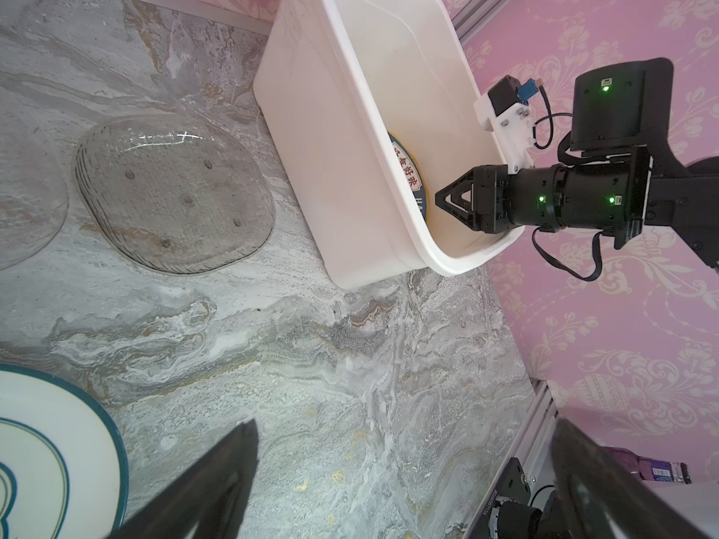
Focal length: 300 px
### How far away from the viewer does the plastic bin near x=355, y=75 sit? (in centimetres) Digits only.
23.5

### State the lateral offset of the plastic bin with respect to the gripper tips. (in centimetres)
left 3.8

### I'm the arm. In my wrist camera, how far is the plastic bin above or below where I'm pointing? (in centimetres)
up 10.5

